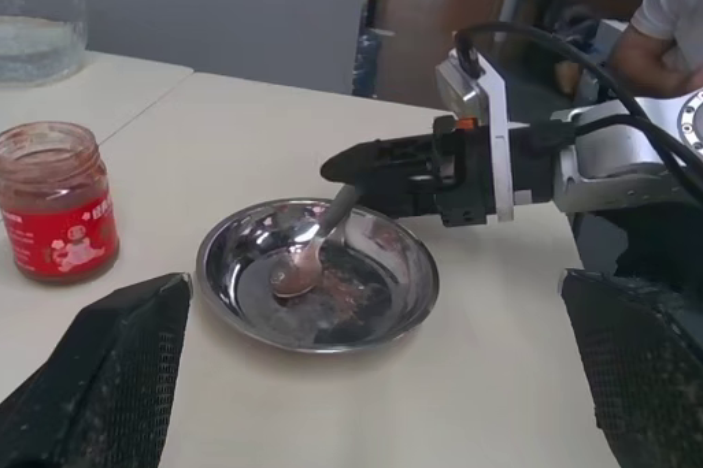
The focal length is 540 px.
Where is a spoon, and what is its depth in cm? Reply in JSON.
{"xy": [313, 245], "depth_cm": 34.5}
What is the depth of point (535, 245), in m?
0.390
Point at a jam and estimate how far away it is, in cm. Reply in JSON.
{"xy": [54, 203], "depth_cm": 27.5}
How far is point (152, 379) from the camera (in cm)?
8.1
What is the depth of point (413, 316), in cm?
28.6
